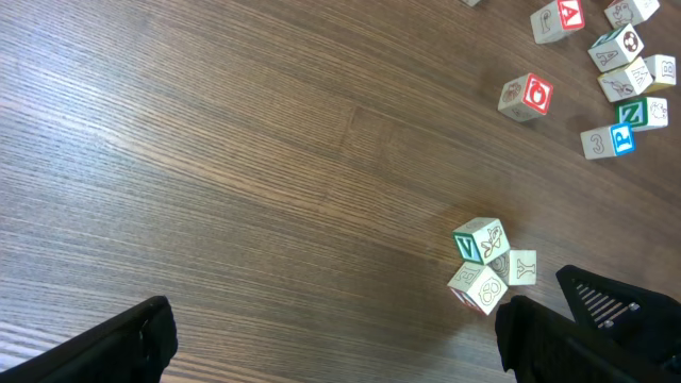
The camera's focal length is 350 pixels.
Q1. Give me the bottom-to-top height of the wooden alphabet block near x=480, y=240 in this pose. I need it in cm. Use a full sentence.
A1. In this pose, the height of the wooden alphabet block near x=480, y=240 is 3.0 centimetres.

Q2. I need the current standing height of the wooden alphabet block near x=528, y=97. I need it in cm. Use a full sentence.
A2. The wooden alphabet block near x=528, y=97 rises 3.1 centimetres from the table.

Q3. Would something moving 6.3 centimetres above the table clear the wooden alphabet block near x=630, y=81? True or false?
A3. true

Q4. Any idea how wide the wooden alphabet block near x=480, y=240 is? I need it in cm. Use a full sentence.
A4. The real-world width of the wooden alphabet block near x=480, y=240 is close to 4.1 centimetres.

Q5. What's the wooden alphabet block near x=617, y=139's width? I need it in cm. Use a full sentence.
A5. The physical width of the wooden alphabet block near x=617, y=139 comes out to 3.0 centimetres.

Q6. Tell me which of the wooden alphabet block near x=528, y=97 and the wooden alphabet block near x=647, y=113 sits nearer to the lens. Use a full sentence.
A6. Comparing the wooden alphabet block near x=528, y=97 and the wooden alphabet block near x=647, y=113, the smaller distance from the camera belongs to the wooden alphabet block near x=528, y=97.

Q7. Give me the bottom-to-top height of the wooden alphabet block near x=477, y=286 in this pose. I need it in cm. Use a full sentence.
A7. As it sits, the wooden alphabet block near x=477, y=286 is 3.1 centimetres tall.

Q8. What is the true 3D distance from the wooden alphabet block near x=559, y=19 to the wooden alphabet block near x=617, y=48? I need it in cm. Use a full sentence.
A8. The segment joining the wooden alphabet block near x=559, y=19 and the wooden alphabet block near x=617, y=48 has a length of 8.1 centimetres.

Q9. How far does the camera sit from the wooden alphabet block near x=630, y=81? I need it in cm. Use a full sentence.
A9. The distance from the camera to the wooden alphabet block near x=630, y=81 is 34.9 centimetres.

